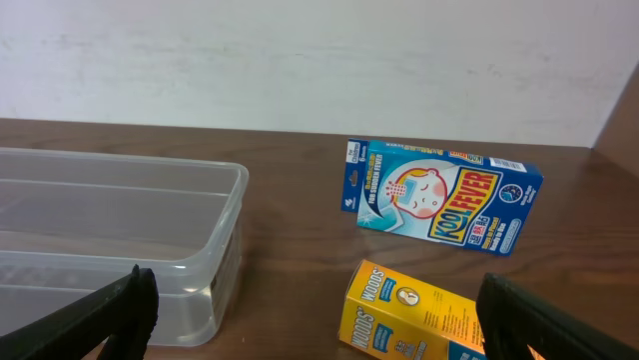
TCP correction for the yellow box near <409, 320> - Right: 2.4 inches and down: 4.1 inches
left or right from the gripper to the blue box near <437, 195> - Right
forward distance from the fingertips along the approach axis to the yellow box near <409, 320> - 3.3 inches
forward gap from fingertips along the approach axis to the blue box near <437, 195> - 9.2 inches
